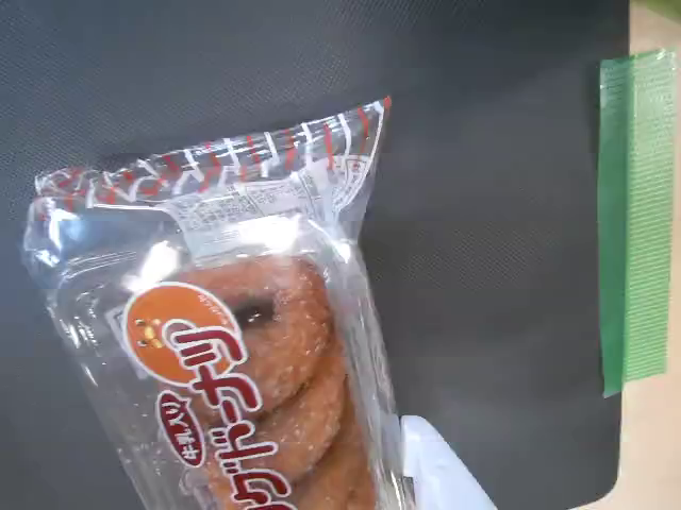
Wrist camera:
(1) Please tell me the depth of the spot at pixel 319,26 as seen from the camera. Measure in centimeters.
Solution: From where the picture was taken, the spot at pixel 319,26 is about 10.5cm away.
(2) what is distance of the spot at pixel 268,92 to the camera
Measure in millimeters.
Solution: From the viewpoint of this photo, the spot at pixel 268,92 is 110mm away.
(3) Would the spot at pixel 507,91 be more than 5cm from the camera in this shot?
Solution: Yes.
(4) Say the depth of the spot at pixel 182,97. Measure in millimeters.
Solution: The distance from the camera to the spot at pixel 182,97 is 110mm.
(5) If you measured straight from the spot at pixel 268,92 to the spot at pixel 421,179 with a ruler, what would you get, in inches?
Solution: A straight line from the spot at pixel 268,92 to the spot at pixel 421,179 would be 2.1in long.
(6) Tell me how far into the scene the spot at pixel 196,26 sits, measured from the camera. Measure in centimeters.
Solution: The spot at pixel 196,26 appears at a camera distance of 10.4cm.
